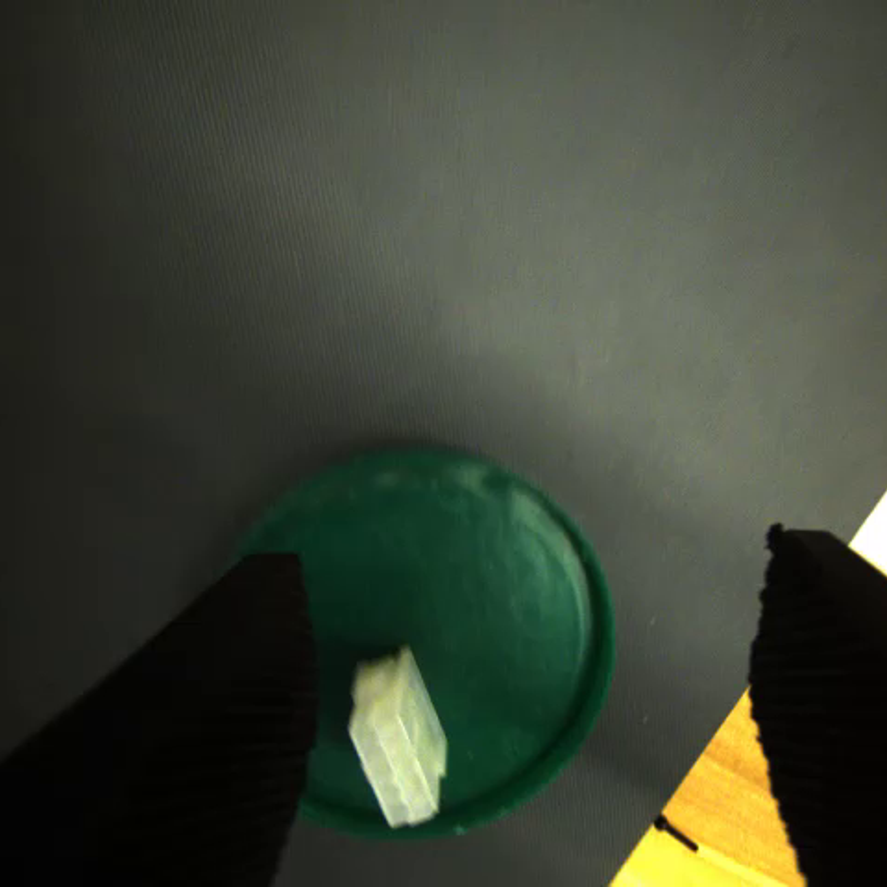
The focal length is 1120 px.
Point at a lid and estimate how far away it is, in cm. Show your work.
Location: (492, 573)
Edges: (397, 449), (481, 824)
Span in pixels = √((481 - 397)² + (824 - 449)²) = 384 px
Actual span ≈ 7.6 cm
Distance = focal length · actual span / span in pixels = 1120 · 7.6 / 384 = 22.2 cm
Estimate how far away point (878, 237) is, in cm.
20.8
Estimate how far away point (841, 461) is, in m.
0.22
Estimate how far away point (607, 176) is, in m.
0.20
